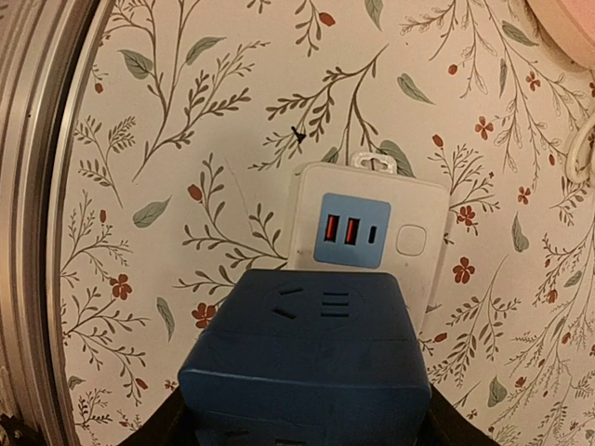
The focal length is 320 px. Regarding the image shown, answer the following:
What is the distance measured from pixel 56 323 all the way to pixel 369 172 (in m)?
0.261

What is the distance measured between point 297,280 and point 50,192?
0.207 metres

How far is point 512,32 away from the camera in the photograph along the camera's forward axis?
163 mm

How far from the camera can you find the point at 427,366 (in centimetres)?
19.3

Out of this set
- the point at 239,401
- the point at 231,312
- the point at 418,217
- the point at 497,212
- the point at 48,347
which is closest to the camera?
the point at 239,401

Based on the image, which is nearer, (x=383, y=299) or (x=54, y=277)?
(x=383, y=299)

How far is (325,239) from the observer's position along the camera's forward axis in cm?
15.3

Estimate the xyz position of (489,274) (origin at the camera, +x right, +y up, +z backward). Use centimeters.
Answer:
(12.8, -3.6, -18.5)

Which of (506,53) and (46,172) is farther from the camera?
(46,172)

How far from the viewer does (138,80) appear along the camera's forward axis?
0.564 feet

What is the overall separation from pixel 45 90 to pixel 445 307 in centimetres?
32.8

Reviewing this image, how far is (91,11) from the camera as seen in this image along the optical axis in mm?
171

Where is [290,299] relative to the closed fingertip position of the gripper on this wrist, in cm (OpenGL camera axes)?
(-0.4, 2.9, -0.1)

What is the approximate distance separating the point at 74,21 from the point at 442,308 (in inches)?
13.42

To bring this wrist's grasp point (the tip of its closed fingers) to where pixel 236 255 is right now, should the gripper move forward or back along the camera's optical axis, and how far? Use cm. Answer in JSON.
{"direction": "forward", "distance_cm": 9.2}

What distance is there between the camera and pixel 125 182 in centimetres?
18.0

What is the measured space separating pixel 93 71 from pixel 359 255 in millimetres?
211

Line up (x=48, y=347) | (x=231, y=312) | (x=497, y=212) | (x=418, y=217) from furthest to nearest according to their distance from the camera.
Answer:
(x=48, y=347)
(x=497, y=212)
(x=418, y=217)
(x=231, y=312)

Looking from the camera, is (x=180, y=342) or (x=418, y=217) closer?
(x=418, y=217)

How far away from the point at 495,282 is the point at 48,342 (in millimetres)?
358

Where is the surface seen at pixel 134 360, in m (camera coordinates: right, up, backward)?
(-0.121, -0.103, -0.197)

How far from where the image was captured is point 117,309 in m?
0.192

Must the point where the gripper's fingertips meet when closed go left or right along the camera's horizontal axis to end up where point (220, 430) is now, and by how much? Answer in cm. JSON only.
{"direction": "left", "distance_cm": 2.1}

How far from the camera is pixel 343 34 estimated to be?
167mm

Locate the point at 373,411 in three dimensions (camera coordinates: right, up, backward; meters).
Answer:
(0.016, -0.042, -0.060)

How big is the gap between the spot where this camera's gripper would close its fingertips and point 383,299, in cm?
3.8

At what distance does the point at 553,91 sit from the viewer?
167mm
